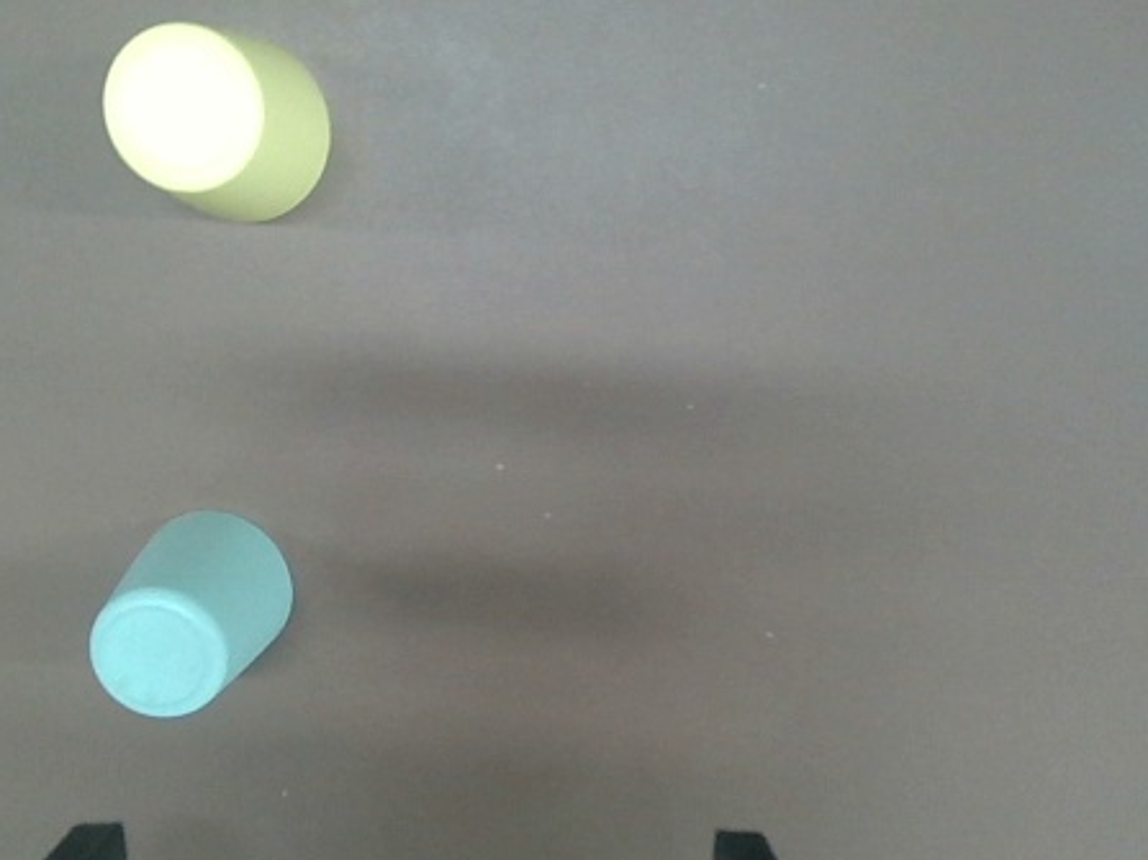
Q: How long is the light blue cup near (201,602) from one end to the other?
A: 0.099 metres
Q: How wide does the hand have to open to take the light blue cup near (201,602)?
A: 0.066 metres
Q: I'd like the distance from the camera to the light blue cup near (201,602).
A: 0.395 metres
